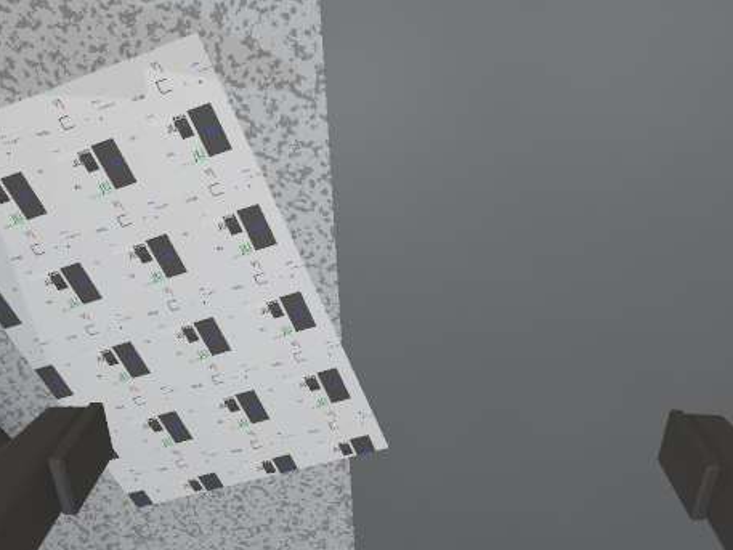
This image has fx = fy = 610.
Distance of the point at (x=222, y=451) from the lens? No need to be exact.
46 centimetres
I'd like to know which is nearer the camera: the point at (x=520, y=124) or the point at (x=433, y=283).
The point at (x=520, y=124)
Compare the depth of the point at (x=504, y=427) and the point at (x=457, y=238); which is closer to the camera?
The point at (x=457, y=238)
